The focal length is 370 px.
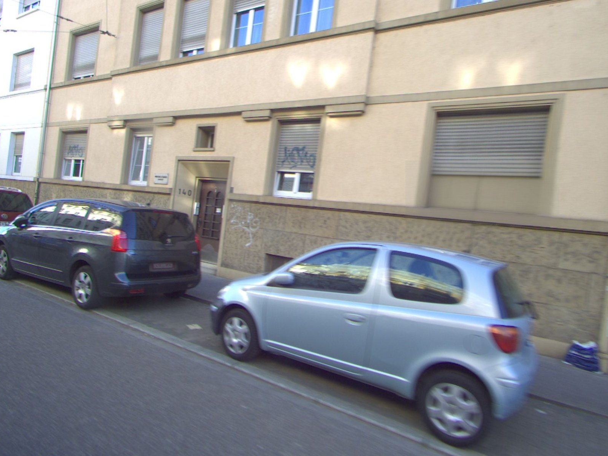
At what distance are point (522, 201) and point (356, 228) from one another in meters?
2.94

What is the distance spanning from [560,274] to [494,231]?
1.11 meters

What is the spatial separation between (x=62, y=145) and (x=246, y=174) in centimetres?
930

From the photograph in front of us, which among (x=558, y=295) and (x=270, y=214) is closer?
(x=558, y=295)

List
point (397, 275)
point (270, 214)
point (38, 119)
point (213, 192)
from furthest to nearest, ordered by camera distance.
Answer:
point (38, 119), point (213, 192), point (270, 214), point (397, 275)

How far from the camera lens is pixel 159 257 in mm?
5822

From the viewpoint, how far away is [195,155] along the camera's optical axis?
33.4 feet

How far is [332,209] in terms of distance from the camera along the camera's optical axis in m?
7.71

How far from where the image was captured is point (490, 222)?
6.10 meters

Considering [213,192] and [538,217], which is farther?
[213,192]

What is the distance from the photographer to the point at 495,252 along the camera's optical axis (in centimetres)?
607

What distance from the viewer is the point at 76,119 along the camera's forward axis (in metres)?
13.7

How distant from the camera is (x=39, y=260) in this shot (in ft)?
20.6

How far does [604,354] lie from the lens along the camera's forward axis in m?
5.08

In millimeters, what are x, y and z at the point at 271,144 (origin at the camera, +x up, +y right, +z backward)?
(1857, -743, -8798)

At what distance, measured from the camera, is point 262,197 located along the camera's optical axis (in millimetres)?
8688

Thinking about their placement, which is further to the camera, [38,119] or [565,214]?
[38,119]

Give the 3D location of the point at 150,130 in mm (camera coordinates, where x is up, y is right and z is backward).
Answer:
(2825, -4643, -11598)

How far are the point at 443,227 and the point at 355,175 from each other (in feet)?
6.63

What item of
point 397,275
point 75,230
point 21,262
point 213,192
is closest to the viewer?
point 397,275

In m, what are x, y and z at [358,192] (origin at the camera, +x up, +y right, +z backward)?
(0.68, 1.09, -7.53)

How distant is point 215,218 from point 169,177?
175 centimetres

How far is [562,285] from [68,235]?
7598 mm
